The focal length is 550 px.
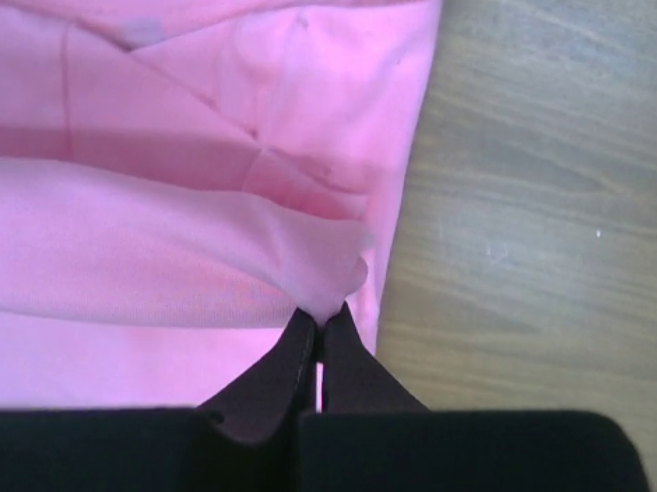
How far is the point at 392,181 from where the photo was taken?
0.719 feet

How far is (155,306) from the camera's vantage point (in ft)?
0.55

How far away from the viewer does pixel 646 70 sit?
208 mm

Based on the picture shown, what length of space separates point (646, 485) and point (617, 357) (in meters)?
0.27

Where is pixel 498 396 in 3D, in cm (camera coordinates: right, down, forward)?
(8.6, 7.6, 27.8)

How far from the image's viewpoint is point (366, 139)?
212 mm

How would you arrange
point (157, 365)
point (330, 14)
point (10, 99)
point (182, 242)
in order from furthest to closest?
point (157, 365), point (10, 99), point (330, 14), point (182, 242)

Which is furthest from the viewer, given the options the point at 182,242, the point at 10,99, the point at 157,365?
the point at 157,365

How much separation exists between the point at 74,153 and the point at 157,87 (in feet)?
0.15

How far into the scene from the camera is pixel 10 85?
0.715ft

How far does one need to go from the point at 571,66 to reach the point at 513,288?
0.10 m

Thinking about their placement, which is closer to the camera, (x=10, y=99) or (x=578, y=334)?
(x=10, y=99)

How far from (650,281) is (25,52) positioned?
27.9 centimetres

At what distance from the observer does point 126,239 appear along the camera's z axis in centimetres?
16.2

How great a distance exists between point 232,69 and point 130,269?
3.49 inches

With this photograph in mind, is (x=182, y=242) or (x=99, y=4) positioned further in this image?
(x=99, y=4)

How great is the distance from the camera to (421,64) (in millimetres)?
200

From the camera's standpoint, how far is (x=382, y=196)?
222 millimetres

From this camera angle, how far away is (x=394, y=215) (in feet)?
0.76

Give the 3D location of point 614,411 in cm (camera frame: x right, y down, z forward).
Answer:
(14.6, 8.5, 27.7)

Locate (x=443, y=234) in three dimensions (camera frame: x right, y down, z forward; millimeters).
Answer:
(51, -5, 243)

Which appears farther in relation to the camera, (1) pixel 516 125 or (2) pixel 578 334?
(2) pixel 578 334

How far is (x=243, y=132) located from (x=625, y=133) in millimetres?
153
